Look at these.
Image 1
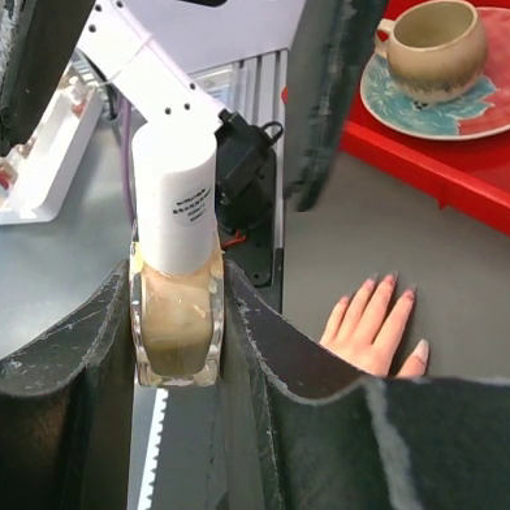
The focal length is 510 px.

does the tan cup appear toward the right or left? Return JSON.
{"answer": "right"}

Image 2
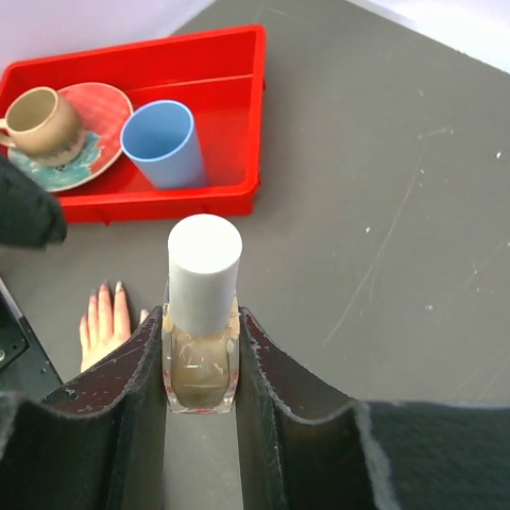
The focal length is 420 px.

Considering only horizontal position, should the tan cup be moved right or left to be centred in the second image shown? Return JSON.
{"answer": "right"}

